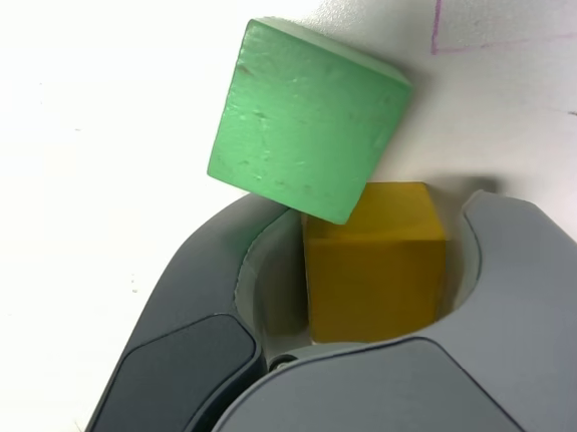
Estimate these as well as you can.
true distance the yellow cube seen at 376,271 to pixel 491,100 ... 6.8 cm
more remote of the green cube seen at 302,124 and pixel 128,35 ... pixel 128,35
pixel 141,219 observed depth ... 16.1 cm
